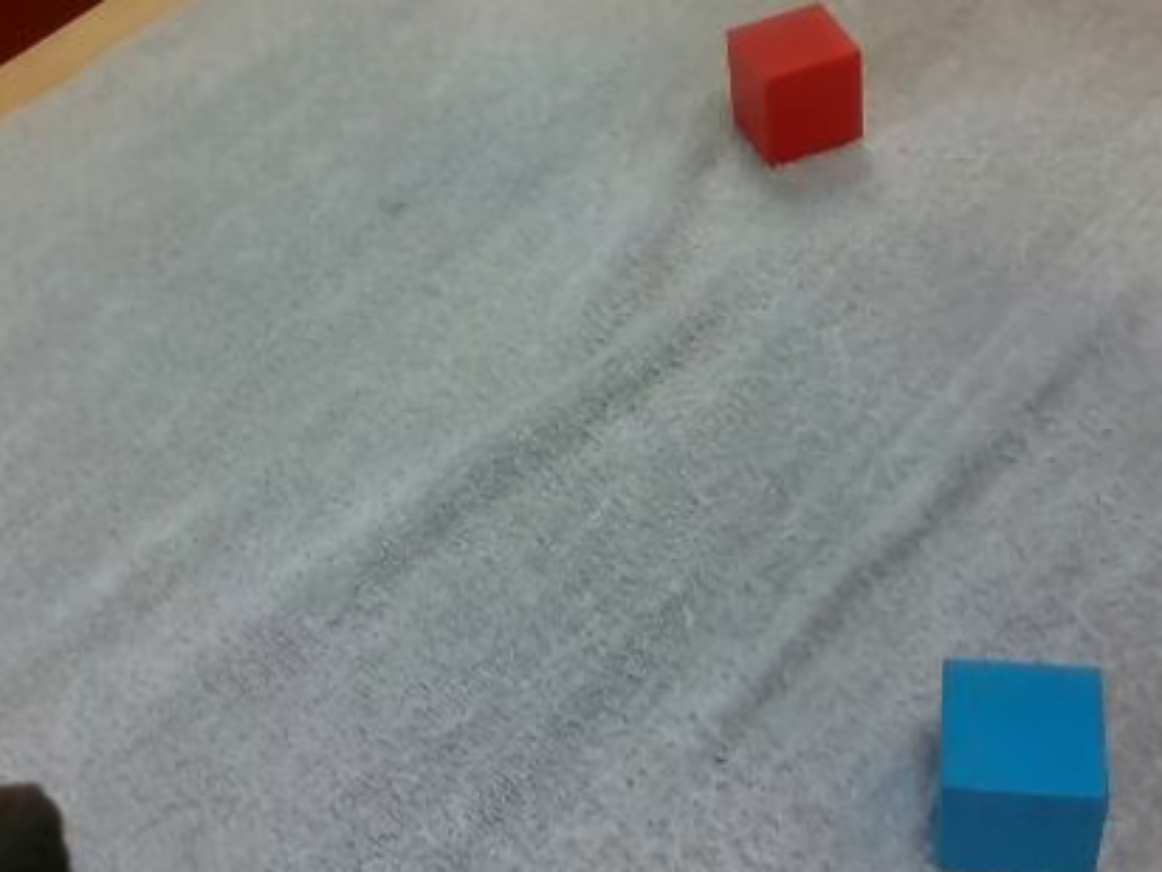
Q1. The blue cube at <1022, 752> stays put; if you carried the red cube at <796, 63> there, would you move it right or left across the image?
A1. right

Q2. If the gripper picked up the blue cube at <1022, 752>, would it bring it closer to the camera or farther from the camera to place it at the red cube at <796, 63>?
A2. farther

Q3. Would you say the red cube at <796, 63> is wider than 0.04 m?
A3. yes

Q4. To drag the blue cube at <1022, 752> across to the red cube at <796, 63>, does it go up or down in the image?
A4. up

